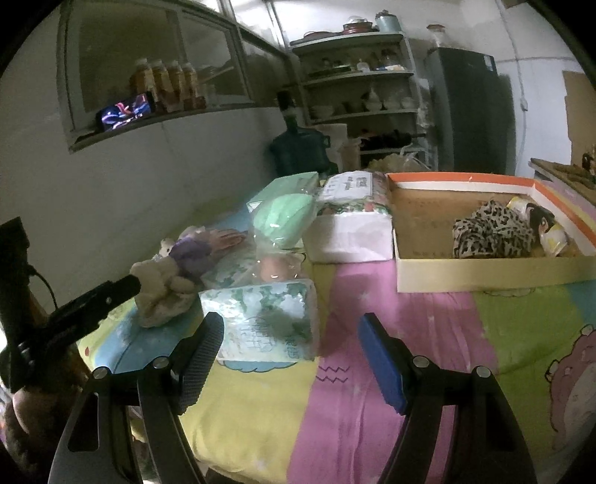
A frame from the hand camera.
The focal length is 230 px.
The 3D distance between the spot at pixel (116, 337) and the white package at pixel (350, 208) comes to 299 mm.
The camera is separated from the soft tissue pack at pixel (261, 316) by 134 mm.
In camera coordinates, the white package at pixel (350, 208) has a depth of 192 mm.
